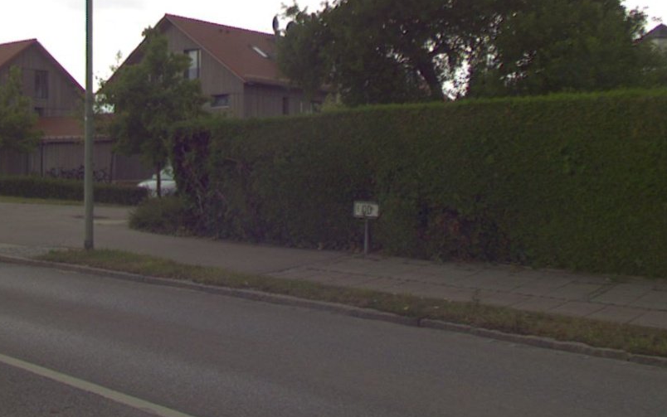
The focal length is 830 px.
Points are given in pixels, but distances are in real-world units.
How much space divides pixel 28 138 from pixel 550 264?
1076 inches

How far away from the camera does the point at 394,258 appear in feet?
39.1

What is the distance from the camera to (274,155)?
12.4m

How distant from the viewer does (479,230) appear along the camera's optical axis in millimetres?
11292

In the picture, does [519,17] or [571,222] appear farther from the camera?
[519,17]

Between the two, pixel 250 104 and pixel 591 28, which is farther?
pixel 250 104

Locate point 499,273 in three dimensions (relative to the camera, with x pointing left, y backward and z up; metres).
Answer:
(-1.97, -10.89, -0.76)

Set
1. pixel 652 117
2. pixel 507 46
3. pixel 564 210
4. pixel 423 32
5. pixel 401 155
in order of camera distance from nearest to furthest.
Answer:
pixel 652 117 → pixel 564 210 → pixel 401 155 → pixel 507 46 → pixel 423 32

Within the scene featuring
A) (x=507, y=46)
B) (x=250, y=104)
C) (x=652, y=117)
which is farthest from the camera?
(x=250, y=104)

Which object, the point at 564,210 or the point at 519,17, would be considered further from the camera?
the point at 519,17

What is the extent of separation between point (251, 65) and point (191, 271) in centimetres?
3980

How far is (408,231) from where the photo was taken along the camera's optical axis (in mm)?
11539

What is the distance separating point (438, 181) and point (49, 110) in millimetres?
54488

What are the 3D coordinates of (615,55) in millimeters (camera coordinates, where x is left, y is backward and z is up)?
(-4704, -15206, 2580)

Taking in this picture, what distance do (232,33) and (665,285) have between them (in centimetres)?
4578

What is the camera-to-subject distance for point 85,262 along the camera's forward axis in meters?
11.0

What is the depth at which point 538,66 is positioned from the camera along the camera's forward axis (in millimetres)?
15088

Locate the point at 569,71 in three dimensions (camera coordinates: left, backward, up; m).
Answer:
(-3.94, -15.11, 2.31)

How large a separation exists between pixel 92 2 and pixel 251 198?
3791mm

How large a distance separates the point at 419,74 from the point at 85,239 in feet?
32.7

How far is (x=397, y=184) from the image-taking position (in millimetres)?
11570

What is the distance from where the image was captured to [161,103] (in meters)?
23.1

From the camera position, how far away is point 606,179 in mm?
10043
